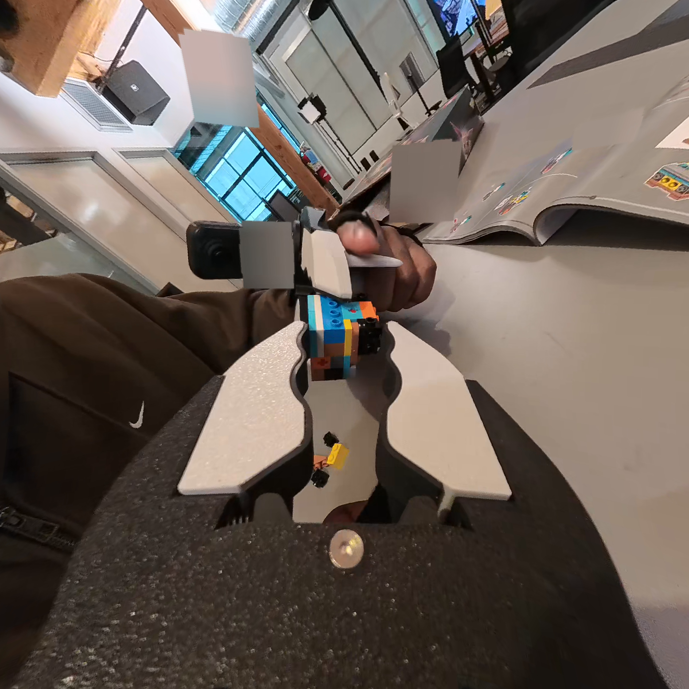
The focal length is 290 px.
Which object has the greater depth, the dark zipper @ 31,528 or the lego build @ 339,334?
dark zipper
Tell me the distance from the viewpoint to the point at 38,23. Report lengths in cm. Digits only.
215.0
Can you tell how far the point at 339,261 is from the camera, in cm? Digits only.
14.9
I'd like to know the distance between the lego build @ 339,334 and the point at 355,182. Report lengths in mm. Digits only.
2662
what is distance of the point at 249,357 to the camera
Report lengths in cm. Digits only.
10.2
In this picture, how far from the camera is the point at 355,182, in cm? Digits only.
243.1
